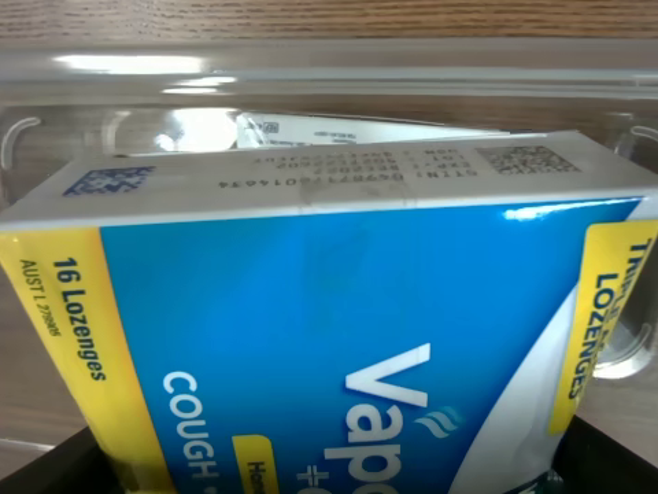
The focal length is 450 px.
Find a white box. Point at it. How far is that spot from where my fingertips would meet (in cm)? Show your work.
Where the fingertips would meet: at (351, 408), depth ≈ 9.5 cm
White box: at (328, 131), depth ≈ 17.3 cm
Ahead = object depth - fingertip depth = 17.3 - 9.5 = 7.8 cm
Right of the fingertips ≈ -0.9 cm
Down from the fingertips ≈ -7.9 cm
Total distance = √(ahead² + right² + down²) = √(7.8² + (-0.9)² + (-7.9)²) = 11.1 cm
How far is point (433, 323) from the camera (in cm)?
5.9
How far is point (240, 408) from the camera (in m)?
0.06
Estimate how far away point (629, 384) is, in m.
0.19
